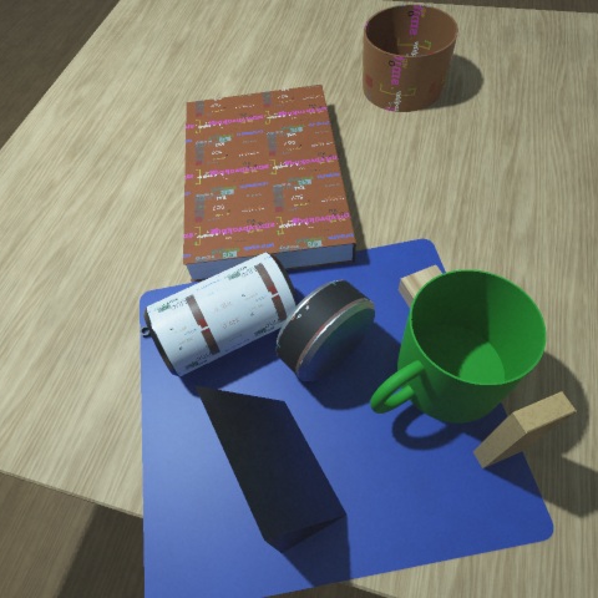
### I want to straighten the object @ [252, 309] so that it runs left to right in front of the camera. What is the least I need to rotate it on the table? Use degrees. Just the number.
28

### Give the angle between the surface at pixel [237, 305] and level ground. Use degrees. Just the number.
30

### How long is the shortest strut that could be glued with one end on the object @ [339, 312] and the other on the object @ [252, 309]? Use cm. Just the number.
1.5

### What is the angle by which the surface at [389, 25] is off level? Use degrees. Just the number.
89

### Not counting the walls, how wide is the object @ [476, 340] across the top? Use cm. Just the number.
8.8

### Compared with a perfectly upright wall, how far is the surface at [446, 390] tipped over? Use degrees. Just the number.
1

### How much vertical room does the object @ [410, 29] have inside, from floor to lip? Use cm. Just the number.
6.8

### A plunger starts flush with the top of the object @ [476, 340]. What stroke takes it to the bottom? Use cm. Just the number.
8.2

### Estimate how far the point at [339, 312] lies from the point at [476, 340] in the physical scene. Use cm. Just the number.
14.4

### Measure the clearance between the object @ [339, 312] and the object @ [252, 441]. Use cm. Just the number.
2.7

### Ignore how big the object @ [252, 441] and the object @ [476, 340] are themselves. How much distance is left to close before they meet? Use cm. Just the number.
6.2

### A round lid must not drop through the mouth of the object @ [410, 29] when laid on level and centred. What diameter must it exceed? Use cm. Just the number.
10.0

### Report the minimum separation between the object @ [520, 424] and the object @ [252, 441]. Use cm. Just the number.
10.9

